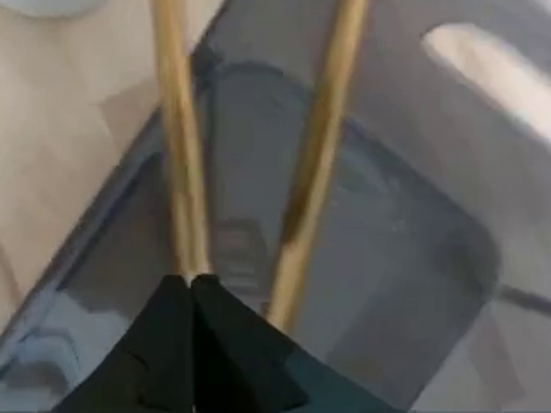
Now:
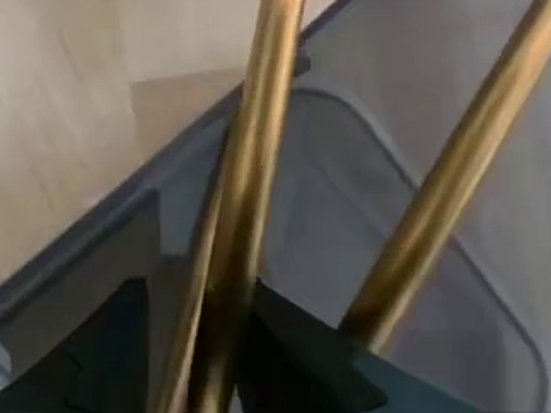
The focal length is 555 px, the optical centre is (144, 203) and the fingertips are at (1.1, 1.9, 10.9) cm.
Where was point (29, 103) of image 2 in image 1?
[22, 139]
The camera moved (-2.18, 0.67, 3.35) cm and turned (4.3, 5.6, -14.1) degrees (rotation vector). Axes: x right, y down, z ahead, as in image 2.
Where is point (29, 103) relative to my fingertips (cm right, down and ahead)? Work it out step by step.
Same point in image 1: (22, 139)
Lens distortion: small
With the camera's turn undone = (22, 139) rotated by (-4.3, -5.6, 14.1) degrees = (-20, 145)
Parallax in x = -20 − 29 = -49 px
Pixels from centre = -20 − 144 = -164 px
Depth = (focal length × move right − pixels from centre × move ahead) ÷ parallax = (555 × (-2.18) − (-164) × 3.35) ÷ (-49) = (-1209.9 − (-549.4)) ÷ (-49) = -660.5 ÷ (-49) = 13.5 cm
Right of the camera = (x − centre x) × depth ÷ focal length = (29 − 144) × 13.5 ÷ 555 = -2.8 cm
Down from the camera = (y − centre y) × depth ÷ focal length = (103 − 203) × 13.5 ÷ 555 = -2.4 cm
Offset = (right, down, depth) − fingertips = (-2.8, -2.4, 13.5) − (1.1, 1.9, 10.9) = (-3.9, -4.3, 2.6) cm
If I closed now, would that point be between the fingertips? no
